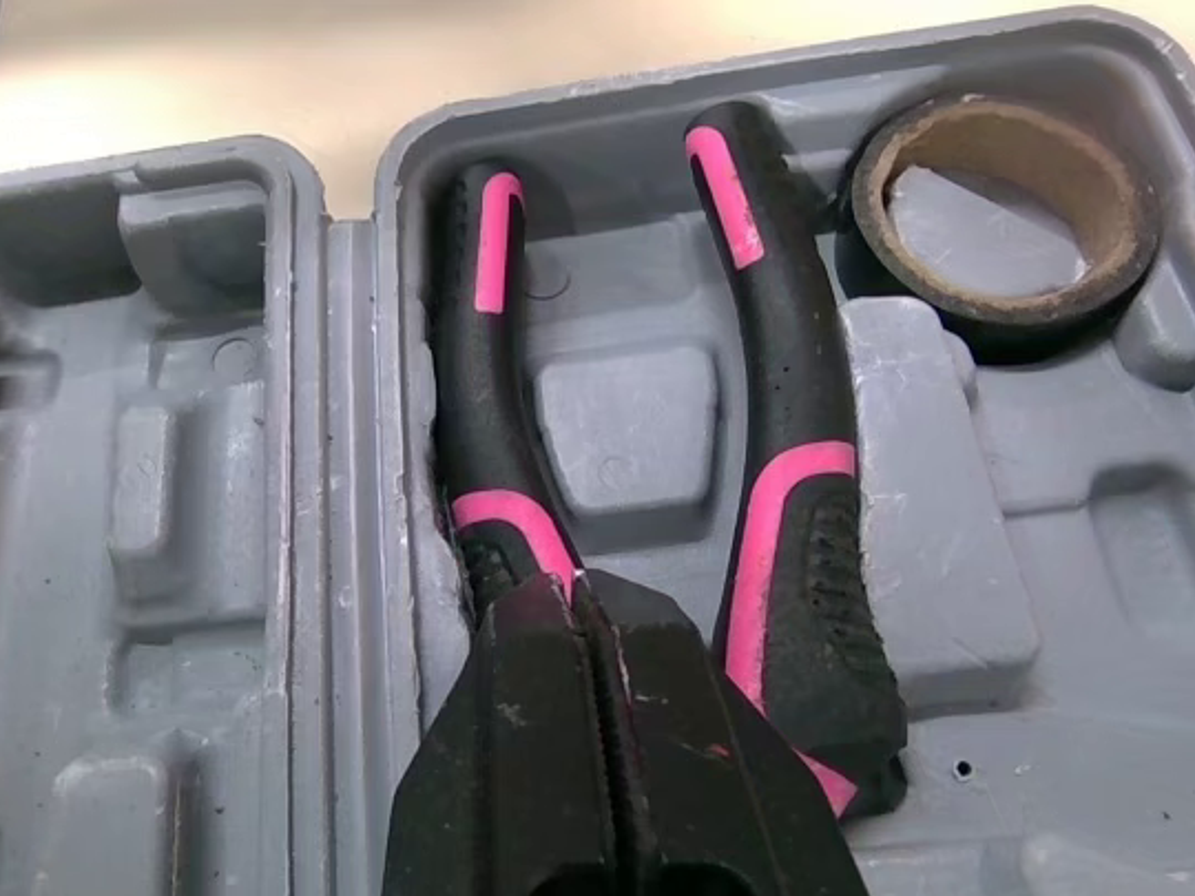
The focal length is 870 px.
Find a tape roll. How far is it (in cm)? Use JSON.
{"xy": [1010, 142], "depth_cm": 12.4}
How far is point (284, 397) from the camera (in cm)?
10.9
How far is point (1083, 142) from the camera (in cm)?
11.8
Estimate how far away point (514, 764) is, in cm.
6.2
